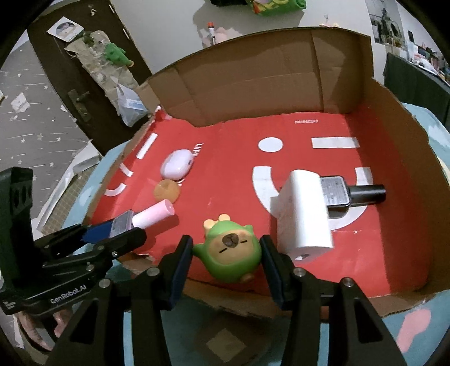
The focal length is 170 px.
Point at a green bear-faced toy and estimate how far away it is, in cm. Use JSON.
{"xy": [230, 252], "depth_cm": 9.7}
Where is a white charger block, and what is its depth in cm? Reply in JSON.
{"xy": [305, 236], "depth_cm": 9.4}
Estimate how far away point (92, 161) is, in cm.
77.2
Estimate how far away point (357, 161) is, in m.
0.15
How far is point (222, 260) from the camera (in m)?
0.10
